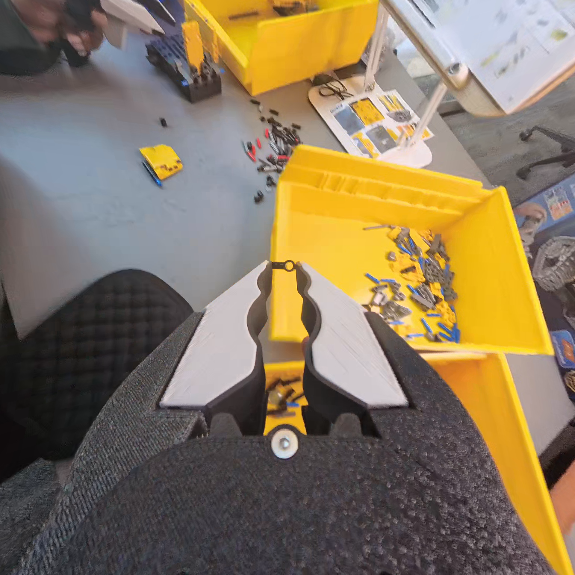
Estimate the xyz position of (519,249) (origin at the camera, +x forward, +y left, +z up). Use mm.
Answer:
(290, -279, 46)

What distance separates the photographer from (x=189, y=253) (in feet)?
1.024

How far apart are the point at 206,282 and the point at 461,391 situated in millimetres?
328

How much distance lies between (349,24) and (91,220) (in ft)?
1.648

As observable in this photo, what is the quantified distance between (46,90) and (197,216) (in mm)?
279

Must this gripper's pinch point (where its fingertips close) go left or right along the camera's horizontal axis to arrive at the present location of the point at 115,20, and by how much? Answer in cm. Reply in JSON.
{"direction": "left", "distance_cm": 21.0}

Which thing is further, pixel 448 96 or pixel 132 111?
pixel 448 96

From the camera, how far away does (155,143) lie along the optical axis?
13.73 inches

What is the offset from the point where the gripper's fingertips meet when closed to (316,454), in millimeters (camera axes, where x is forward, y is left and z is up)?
(-103, -6, -49)

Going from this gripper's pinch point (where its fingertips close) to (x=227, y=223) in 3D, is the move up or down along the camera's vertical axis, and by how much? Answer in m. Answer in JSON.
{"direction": "up", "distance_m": 0.074}

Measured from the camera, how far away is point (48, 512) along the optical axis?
748mm

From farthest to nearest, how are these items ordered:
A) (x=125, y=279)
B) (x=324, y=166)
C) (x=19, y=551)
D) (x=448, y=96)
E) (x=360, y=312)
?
(x=448, y=96), (x=19, y=551), (x=324, y=166), (x=125, y=279), (x=360, y=312)

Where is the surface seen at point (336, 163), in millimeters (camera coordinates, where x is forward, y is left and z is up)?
(285, -58, 147)

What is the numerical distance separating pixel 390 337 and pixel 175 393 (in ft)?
0.228

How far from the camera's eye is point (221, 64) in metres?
0.420

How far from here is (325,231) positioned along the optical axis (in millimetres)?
360

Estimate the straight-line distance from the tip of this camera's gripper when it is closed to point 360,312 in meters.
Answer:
0.069

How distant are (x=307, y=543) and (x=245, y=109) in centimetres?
50.1

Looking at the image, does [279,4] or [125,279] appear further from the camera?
[279,4]

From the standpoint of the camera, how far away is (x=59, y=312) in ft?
0.808

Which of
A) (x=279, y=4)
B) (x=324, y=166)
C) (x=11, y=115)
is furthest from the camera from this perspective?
(x=279, y=4)

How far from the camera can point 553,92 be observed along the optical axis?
205.2 cm

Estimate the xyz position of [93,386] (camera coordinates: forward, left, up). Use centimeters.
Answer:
(23.4, 18.8, -9.6)

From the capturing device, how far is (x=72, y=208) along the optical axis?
11.74 inches

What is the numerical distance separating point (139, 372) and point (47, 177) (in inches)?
15.09

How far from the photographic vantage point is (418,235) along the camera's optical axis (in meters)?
0.381

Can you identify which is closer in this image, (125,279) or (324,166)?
(125,279)
